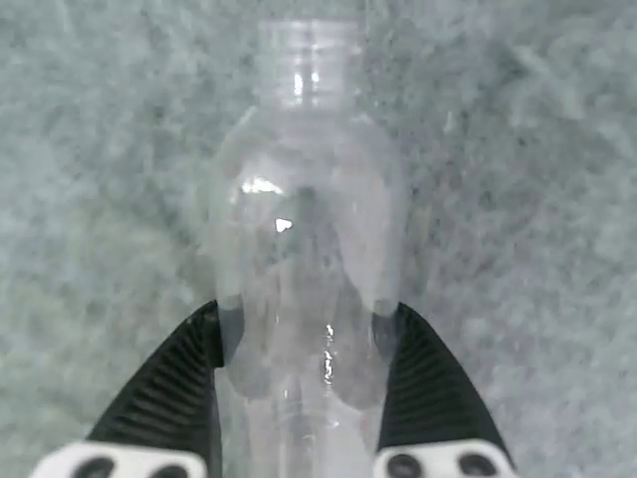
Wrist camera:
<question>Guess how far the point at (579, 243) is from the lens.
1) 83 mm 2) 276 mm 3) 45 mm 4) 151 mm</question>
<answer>4</answer>
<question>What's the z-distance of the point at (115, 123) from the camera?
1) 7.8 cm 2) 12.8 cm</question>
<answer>2</answer>
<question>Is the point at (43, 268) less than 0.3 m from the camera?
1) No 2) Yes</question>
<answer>2</answer>
